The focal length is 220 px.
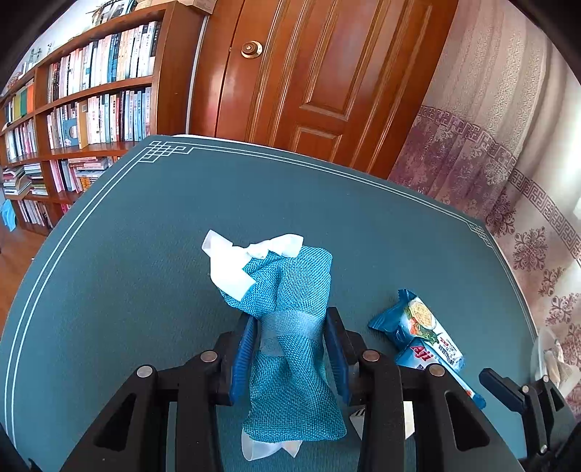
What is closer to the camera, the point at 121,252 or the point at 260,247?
the point at 260,247

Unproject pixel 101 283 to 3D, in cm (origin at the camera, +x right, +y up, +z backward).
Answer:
(-15.4, -2.3, -13.0)

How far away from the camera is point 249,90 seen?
24.45 inches

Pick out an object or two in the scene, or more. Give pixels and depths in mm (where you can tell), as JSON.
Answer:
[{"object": "block", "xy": [360, 414]}, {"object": "teal pouch", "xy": [291, 327], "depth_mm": 94}]

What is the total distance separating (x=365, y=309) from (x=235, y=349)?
0.13 metres

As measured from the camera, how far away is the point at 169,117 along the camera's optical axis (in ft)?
1.80

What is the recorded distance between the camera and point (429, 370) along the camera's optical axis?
6.2 centimetres

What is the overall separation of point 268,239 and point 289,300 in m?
0.11

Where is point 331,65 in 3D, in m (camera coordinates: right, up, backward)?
(0.136, 0.652, -0.554)

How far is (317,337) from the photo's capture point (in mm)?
96

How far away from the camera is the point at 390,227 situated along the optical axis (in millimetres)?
272

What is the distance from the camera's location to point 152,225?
0.18 metres

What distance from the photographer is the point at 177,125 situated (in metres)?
0.63

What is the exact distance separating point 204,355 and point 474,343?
0.27 metres

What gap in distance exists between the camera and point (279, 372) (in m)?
0.09

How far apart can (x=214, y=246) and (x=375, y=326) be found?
0.14m

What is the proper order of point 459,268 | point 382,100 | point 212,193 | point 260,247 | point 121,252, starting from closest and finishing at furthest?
point 260,247 < point 121,252 < point 212,193 < point 459,268 < point 382,100

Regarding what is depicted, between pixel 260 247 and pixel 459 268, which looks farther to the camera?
pixel 459 268
